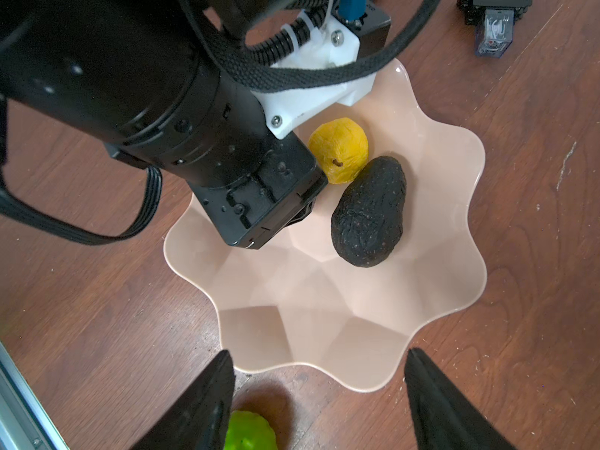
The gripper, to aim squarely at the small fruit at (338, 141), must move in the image up.
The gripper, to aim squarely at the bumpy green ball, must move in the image down.
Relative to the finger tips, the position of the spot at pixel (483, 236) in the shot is higher.
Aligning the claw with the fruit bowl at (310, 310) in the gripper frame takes 1 centimetre left and 8 centimetres down.
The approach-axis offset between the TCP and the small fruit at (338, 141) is 16 centimetres.
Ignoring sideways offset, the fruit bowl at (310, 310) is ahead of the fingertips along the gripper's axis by 10 centimetres.
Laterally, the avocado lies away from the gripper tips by 4 centimetres right.
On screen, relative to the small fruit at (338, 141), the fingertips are lower.
